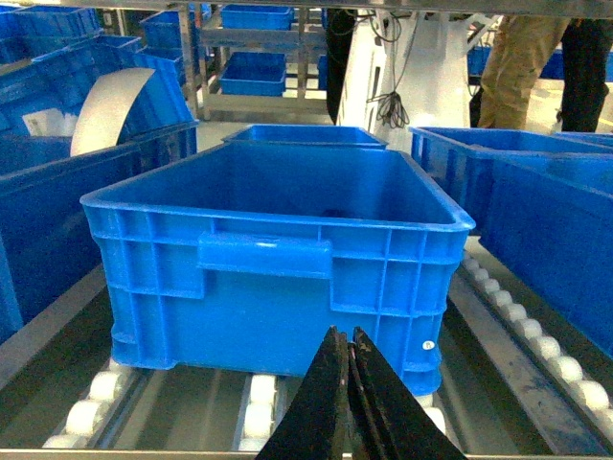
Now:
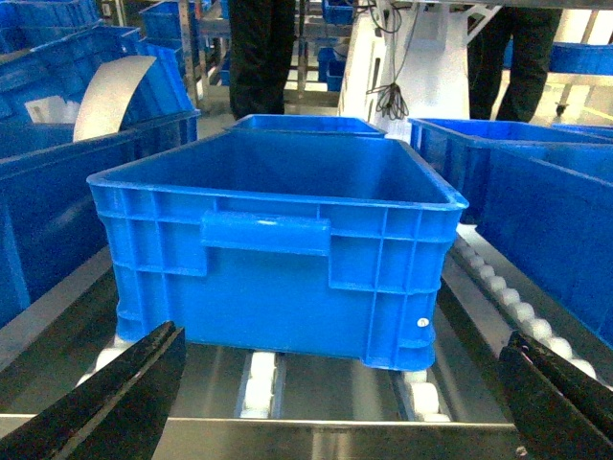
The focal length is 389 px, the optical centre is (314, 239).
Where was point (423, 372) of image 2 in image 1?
[429, 396]
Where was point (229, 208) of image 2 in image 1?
[227, 229]
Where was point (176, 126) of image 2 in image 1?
[175, 137]
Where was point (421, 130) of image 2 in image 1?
[423, 140]
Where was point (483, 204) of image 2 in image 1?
[486, 216]
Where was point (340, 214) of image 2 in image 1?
[342, 235]
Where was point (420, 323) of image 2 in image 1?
[425, 346]
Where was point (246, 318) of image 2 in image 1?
[245, 341]
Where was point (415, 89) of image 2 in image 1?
[415, 97]
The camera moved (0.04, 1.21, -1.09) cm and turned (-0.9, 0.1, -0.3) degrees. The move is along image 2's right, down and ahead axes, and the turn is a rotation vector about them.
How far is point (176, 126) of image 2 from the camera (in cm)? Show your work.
Same point in image 1: (175, 137)
Lens distortion: small
With the camera's turn undone = (175, 137) rotated by (0.9, -0.1, 0.3) degrees = (174, 130)
Parallax in y = 130 - 126 = 4 px, too small to triangulate
Depth ~ 88.8 cm
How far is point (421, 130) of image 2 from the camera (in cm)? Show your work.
Same point in image 1: (423, 140)
Lens distortion: small
With the camera's turn undone = (423, 140) rotated by (0.9, -0.1, 0.3) degrees = (423, 134)
Parallax in y = 134 - 130 = 4 px, too small to triangulate
Depth ~ 100.6 cm
